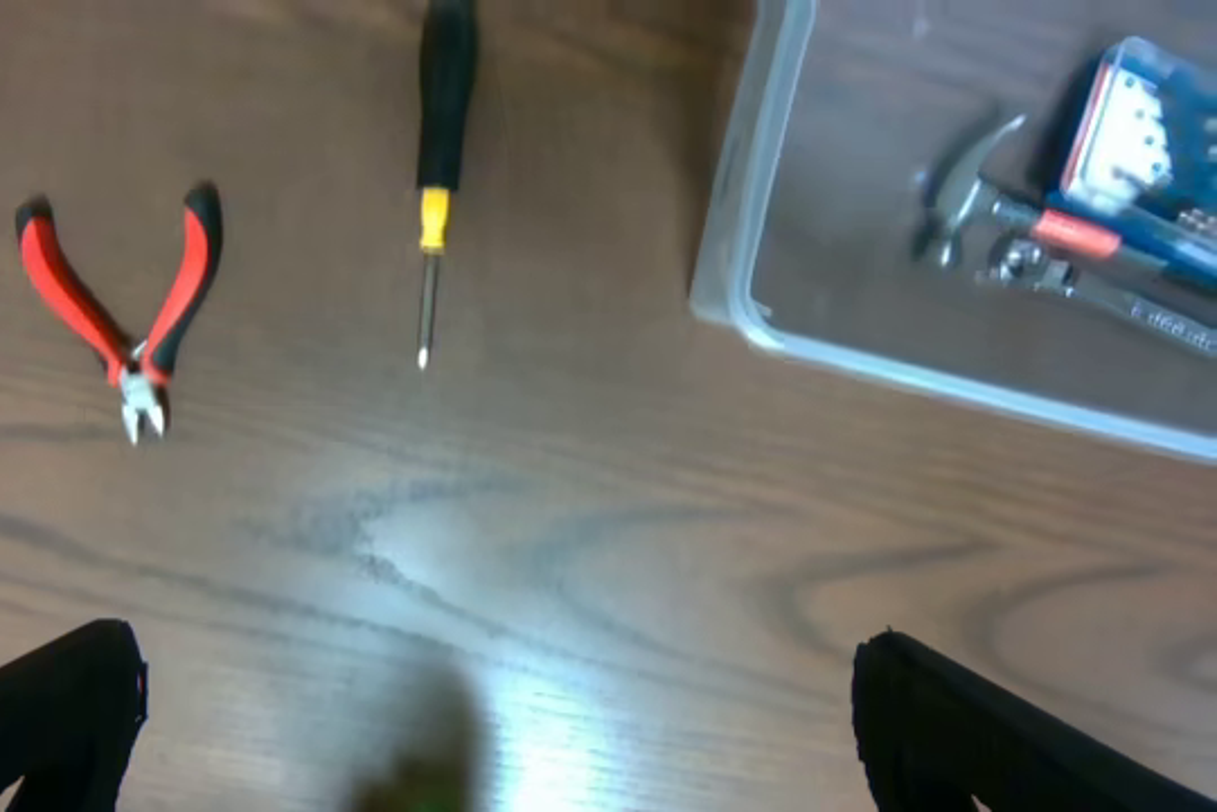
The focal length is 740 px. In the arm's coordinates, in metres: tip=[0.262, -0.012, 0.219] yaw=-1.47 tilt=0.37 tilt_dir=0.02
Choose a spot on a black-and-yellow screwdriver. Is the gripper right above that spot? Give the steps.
Black-and-yellow screwdriver: pixel (447, 34)
Where the gripper would land: (484, 439)
Error right in the picture ≈ -0.016 m
Error up in the picture ≈ 0.169 m
Picture right, in the arm's axes = (cos(yaw), sin(yaw)) = (cos(-1.47), sin(-1.47)) = (0.101, -0.995)
Picture up, in the arm's axes = (-sin(yaw), cos(yaw)) = (0.995, 0.101)
Move = error right × picture right + error up × picture up = -0.016 × (0.101, -0.995) + 0.169 × (0.995, 0.101) = (0.167, 0.033) m
New position = tip + move = (0.262, -0.012) + (0.167, 0.033) = (0.429, 0.021) m
Distance to move = √(0.167² + 0.033²) = 0.170 m
Lined up (within 0.02 m)? 0.170 ≥ 0.02, so no
